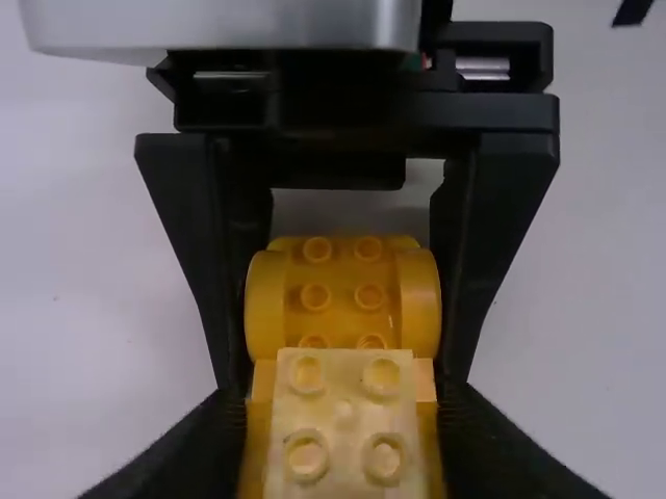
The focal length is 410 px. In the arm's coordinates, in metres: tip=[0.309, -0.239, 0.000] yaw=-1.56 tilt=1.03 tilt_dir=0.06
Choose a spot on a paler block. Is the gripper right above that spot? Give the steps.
Paler block: at (343, 421)
Spot straight below the gripper: (343, 400)
Error right in the image ≈ 0.000 m
Error up in the image ≈ -0.005 m
Image right, in the arm's axes = (cos(yaw), sin(yaw)) = (cos(-1.56), sin(-1.56)) = (0.011, -1.000)
Image up, in the arm's axes = (-sin(yaw), cos(yaw)) = (1.000, 0.011)
Move = error right × image right + error up × image up = 0.000 × (0.011, -1.000) + (-0.005) × (1.000, 0.011) = (-0.005, 0.000) m
Target = tip + move = (0.309, -0.239) + (-0.005, 0.000) = (0.304, -0.239) m
Length of the move = √((-0.005)² + 0.000²) = 0.005 m
Lined up (within 0.02 m)? 0.005 < 0.02, so yes
